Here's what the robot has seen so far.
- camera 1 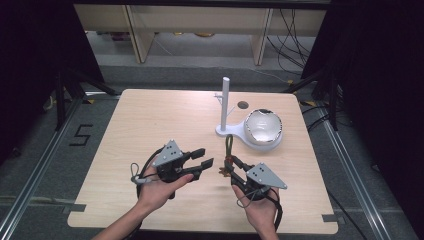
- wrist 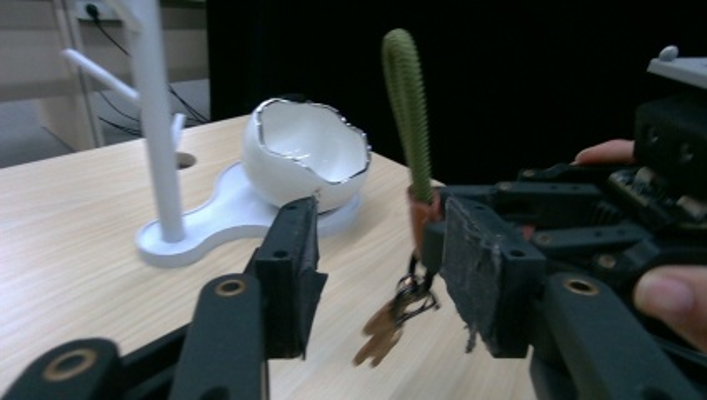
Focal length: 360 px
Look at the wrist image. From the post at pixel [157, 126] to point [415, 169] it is 207 millimeters.
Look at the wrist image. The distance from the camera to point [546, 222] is 182 millimeters.
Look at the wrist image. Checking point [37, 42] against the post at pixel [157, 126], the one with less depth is the post at pixel [157, 126].
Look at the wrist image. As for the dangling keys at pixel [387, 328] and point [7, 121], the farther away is point [7, 121].
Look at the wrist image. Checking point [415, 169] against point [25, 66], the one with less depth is point [415, 169].
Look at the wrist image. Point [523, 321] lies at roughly 75 millimeters from the camera.
